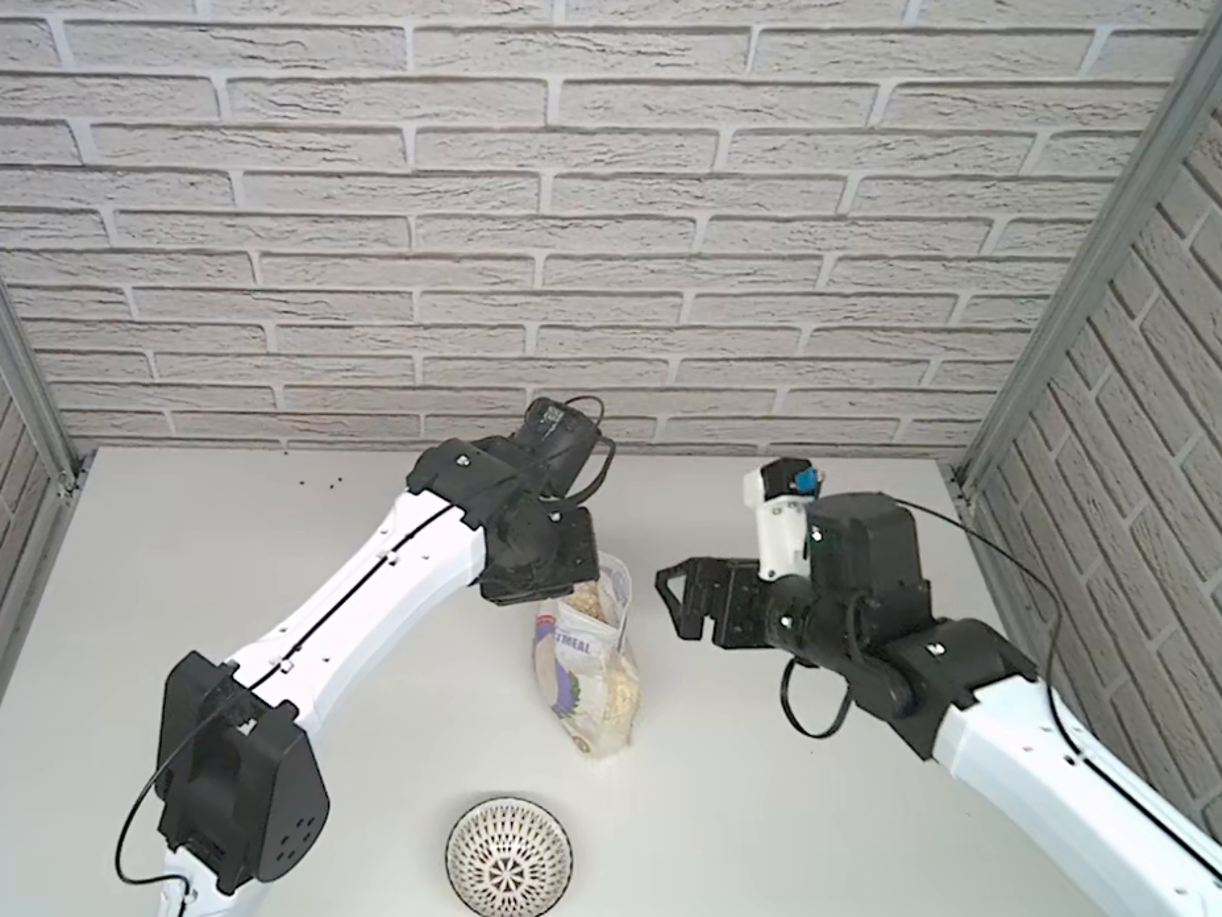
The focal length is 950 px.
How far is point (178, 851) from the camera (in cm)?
58.7
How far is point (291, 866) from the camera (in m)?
0.584
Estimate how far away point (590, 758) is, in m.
0.963
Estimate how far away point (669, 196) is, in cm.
97.3
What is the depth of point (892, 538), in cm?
59.9
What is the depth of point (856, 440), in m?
1.235
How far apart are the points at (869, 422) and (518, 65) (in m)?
0.635
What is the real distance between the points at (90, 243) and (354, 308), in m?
0.287
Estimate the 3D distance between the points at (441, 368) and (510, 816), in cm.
53.8
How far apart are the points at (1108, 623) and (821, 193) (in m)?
0.544
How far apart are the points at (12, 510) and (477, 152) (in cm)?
68.5
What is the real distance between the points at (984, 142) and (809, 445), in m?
0.405
